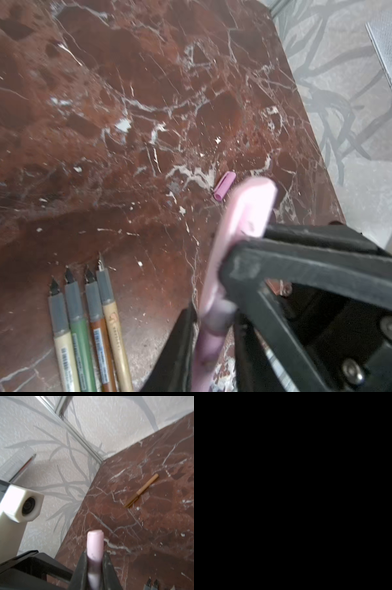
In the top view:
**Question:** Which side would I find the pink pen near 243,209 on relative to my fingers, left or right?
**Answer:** right

